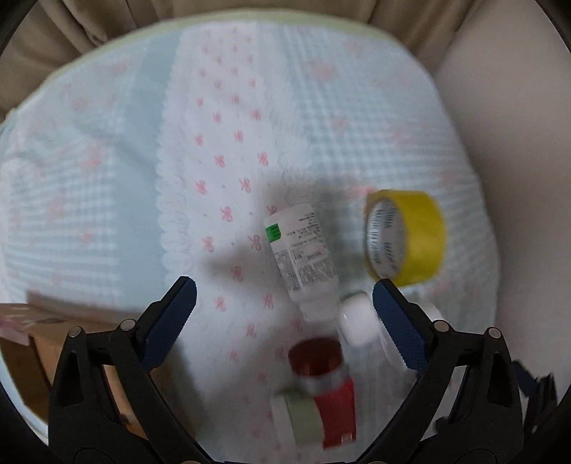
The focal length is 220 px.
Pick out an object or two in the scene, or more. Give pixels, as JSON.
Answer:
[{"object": "printed label", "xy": [303, 257]}]

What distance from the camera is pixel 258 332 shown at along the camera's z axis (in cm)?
19.7

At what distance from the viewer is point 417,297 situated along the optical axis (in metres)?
0.231

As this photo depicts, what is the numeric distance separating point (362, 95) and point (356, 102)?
0.027m

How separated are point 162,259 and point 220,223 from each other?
0.241ft

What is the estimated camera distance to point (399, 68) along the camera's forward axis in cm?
35.8

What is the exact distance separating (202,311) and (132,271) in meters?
0.089

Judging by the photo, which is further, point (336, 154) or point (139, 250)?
point (336, 154)

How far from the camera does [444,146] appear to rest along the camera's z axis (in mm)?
314

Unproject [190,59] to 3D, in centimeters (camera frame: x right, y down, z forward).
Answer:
(-15.8, -26.8, 26.8)

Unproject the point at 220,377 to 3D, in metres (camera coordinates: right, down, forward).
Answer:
(-0.068, 0.163, 0.177)

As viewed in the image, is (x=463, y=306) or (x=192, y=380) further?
(x=463, y=306)

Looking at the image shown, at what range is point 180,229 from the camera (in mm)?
209

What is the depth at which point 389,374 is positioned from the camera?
7.95 inches

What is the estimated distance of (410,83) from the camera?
1.143 ft

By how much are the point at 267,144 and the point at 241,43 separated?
0.243 m

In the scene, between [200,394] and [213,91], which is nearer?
[200,394]

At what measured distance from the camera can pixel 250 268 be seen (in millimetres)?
212
